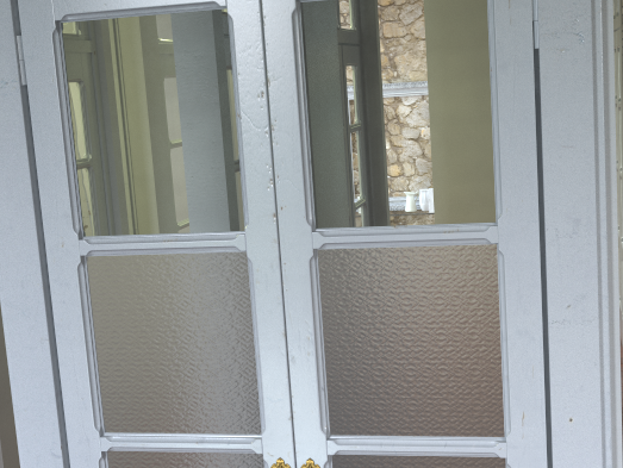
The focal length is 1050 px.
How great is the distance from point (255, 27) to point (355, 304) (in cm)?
58

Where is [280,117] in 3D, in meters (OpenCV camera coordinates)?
(-0.06, -0.23, 2.07)

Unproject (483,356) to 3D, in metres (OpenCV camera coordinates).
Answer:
(0.34, 0.24, 2.07)

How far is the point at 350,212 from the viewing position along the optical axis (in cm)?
208

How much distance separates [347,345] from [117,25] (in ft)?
2.60

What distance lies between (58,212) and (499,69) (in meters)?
0.95

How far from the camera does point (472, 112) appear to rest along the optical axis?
1.99 meters

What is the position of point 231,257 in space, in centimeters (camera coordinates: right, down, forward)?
(-16, 5, 215)

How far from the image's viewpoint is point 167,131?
2142mm

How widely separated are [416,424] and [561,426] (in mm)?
288

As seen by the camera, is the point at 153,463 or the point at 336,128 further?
the point at 153,463

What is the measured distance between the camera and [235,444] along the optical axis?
2.20 metres

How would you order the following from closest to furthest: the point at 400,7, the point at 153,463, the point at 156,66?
the point at 400,7 < the point at 156,66 < the point at 153,463

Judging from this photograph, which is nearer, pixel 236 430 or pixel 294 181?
pixel 294 181

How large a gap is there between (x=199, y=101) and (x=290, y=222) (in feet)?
0.99

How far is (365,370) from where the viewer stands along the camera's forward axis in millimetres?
2127

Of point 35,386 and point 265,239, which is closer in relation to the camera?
point 265,239

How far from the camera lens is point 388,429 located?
214 cm

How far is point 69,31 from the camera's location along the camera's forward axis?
2157mm

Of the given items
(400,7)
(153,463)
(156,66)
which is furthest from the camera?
(153,463)

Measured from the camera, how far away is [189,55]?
211 centimetres

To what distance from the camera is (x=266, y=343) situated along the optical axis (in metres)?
2.15

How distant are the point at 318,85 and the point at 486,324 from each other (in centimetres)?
57
